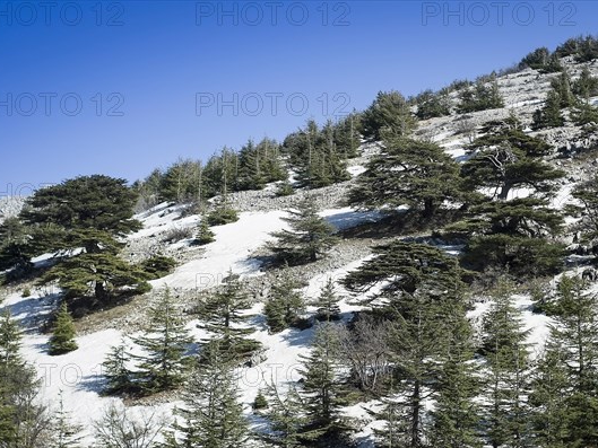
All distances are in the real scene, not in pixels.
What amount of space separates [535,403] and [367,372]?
959 cm

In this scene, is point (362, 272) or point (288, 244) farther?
point (288, 244)

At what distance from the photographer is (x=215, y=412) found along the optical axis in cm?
1742

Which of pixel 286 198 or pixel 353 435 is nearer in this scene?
pixel 353 435

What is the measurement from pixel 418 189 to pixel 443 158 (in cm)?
425

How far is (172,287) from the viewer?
128 feet

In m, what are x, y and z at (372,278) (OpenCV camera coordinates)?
(3.89, 2.87, 26.34)

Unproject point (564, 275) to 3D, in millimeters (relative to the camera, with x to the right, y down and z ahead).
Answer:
(12947, 2535, 24107)

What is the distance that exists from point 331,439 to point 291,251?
1974 centimetres

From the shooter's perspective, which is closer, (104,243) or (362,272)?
(362,272)

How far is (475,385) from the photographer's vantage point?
16260mm

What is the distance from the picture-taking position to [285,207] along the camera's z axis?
179ft

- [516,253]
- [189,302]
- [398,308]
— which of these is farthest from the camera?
[189,302]

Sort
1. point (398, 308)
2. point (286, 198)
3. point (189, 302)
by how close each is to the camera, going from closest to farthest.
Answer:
point (398, 308)
point (189, 302)
point (286, 198)

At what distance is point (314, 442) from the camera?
66.4 ft

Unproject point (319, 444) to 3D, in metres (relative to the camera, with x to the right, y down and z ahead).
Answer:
(0.83, 8.92, 20.16)

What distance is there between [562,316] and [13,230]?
252 ft

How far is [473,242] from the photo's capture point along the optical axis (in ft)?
93.8

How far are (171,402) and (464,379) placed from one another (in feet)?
50.2

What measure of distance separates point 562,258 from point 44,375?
3110 centimetres

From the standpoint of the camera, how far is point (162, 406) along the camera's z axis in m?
24.7

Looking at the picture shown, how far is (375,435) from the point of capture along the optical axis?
17852mm

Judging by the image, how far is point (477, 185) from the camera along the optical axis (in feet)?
121
